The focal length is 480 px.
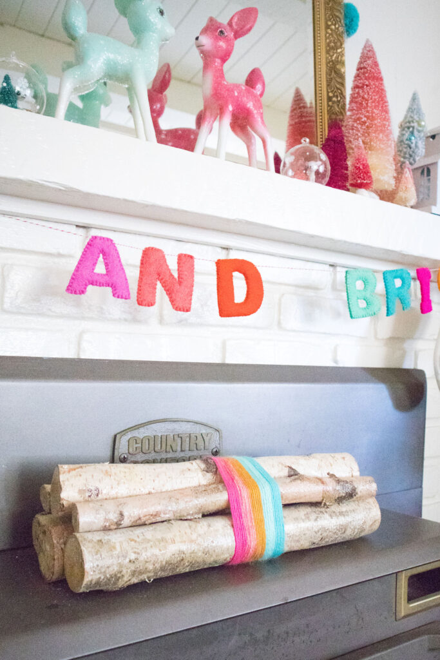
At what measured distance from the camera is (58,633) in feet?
1.37

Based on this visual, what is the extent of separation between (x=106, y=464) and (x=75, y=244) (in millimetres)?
366

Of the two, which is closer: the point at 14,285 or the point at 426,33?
the point at 14,285

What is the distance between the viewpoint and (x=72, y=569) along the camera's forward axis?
47 cm

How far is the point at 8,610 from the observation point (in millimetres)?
452

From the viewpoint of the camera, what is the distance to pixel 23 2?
0.75 meters

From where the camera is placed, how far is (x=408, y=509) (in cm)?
97

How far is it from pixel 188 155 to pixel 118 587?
0.57 meters

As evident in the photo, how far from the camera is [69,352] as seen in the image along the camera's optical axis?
2.50 feet

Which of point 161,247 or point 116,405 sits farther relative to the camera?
point 161,247

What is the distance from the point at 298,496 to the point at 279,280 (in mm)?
454

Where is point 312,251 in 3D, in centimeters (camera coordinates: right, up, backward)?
(18, 16, -95)

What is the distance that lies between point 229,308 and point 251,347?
22 centimetres

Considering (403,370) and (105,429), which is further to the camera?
(403,370)

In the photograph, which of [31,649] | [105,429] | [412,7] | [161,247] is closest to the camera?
[31,649]

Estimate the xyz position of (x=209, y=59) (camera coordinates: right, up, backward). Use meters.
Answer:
(-0.02, 0.44, -0.79)

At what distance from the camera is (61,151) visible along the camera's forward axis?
0.63 m

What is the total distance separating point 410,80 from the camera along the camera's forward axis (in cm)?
124

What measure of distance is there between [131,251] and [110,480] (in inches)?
15.7

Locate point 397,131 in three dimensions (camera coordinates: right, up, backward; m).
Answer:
(0.43, 0.48, -1.16)

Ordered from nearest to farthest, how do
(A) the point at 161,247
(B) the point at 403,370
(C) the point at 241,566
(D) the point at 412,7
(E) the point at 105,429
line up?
(C) the point at 241,566 < (E) the point at 105,429 < (A) the point at 161,247 < (B) the point at 403,370 < (D) the point at 412,7

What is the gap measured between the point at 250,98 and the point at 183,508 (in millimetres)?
651

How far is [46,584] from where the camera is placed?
51cm
